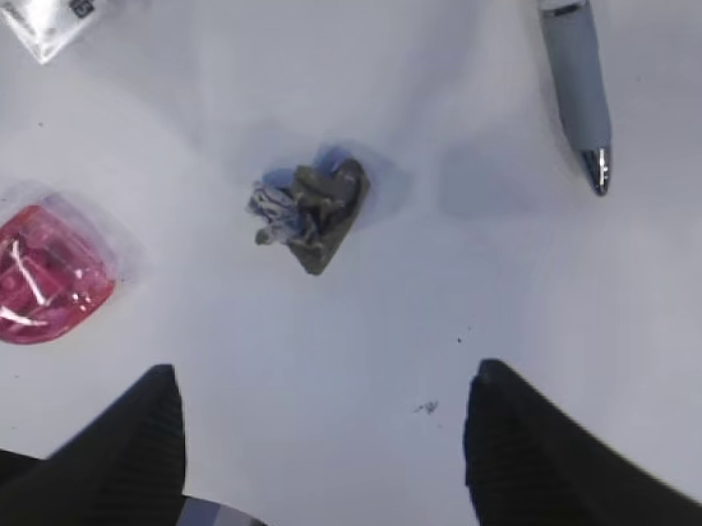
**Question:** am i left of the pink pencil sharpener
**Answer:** No.

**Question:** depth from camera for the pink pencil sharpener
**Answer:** 18.7 centimeters.

